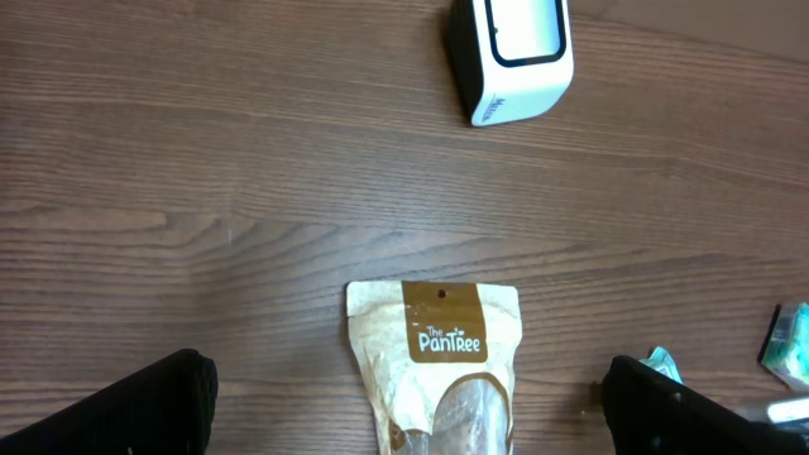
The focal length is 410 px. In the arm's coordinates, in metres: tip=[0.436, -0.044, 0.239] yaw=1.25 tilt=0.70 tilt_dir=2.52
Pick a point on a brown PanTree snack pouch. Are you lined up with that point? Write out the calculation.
Brown PanTree snack pouch: pixel (434, 330)
Going straight down, the gripper lands at: (329, 331)
Offset right in the picture ≈ 0.076 m
Offset up in the picture ≈ 0.002 m
Picture right, in the arm's axes = (cos(yaw), sin(yaw)) = (cos(1.25), sin(1.25)) = (0.315, 0.949)
Picture up, in the arm's axes = (-sin(yaw), cos(yaw)) = (-0.949, 0.315)
Move = offset right × picture right + offset up × picture up = 0.076 × (0.315, 0.949) + 0.002 × (-0.949, 0.315) = (0.022, 0.073) m
Goal = tip + move = (0.436, -0.044) + (0.022, 0.073) = (0.458, 0.029) m
Distance to move = √(0.022² + 0.073²) = 0.076 m
Lined up (within 0.02 m)? 0.076 ≥ 0.02, so no
